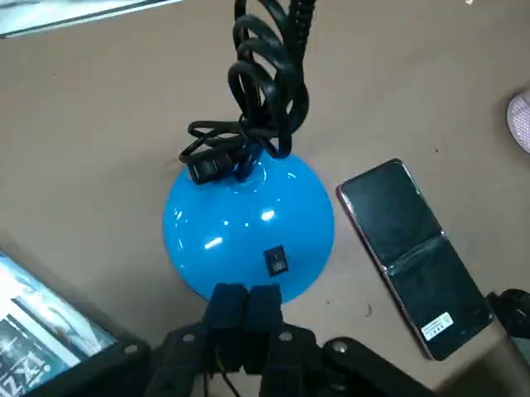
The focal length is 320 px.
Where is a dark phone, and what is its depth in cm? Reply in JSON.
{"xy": [414, 257], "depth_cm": 28.1}
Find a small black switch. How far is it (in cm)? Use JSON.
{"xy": [275, 261], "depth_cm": 22.8}
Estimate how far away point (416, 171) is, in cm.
31.2
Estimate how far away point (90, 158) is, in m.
0.255
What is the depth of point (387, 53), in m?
0.341
